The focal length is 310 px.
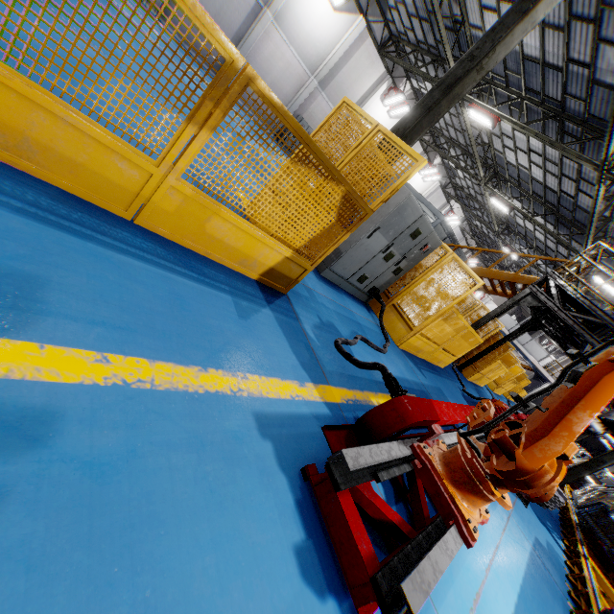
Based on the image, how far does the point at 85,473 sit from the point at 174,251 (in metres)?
1.93

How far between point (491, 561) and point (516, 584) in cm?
50

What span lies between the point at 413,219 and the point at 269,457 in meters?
5.23

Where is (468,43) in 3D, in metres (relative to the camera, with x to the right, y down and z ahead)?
(6.97, -11.36, 13.24)

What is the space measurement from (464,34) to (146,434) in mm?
18338

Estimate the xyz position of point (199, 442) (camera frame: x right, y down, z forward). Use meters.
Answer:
(-0.60, 0.75, 1.70)

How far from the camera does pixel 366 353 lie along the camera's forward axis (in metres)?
4.99

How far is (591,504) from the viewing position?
25.9 ft

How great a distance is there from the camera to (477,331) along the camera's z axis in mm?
9820

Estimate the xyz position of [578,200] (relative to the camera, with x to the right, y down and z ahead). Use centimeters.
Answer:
(1341, -529, 1520)

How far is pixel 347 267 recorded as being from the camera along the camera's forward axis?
6.21 meters

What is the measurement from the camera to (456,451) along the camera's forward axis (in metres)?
2.81

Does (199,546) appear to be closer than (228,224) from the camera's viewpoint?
Yes

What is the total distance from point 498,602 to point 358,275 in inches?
201

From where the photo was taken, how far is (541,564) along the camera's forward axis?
4.69m

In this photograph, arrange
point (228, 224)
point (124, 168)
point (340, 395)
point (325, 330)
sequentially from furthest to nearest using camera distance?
point (325, 330)
point (340, 395)
point (228, 224)
point (124, 168)

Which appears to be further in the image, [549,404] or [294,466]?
[549,404]

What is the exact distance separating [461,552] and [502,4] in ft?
52.0

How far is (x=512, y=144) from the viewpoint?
16453 mm

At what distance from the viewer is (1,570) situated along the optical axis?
3.04ft

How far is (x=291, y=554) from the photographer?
1.67 metres

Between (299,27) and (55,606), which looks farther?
(299,27)

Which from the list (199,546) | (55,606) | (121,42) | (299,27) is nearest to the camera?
(55,606)
